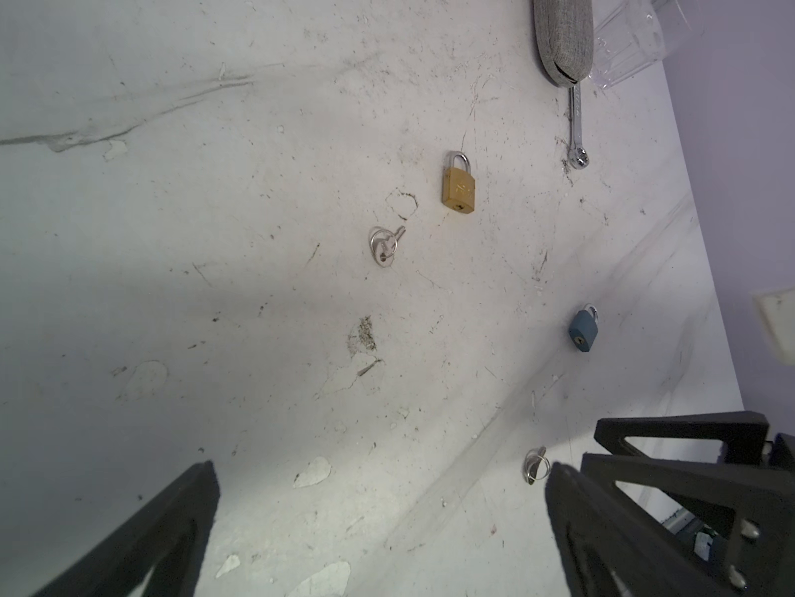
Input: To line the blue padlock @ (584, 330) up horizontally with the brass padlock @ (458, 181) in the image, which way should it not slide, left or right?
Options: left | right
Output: right
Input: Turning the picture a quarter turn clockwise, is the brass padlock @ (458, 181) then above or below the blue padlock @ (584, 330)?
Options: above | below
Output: above
